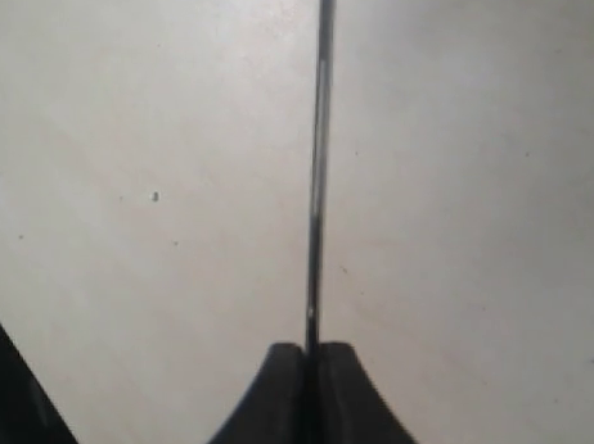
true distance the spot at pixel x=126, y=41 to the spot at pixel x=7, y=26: 10.2 cm
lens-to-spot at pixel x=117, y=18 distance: 29.0 cm
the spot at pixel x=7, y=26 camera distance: 34.5 cm
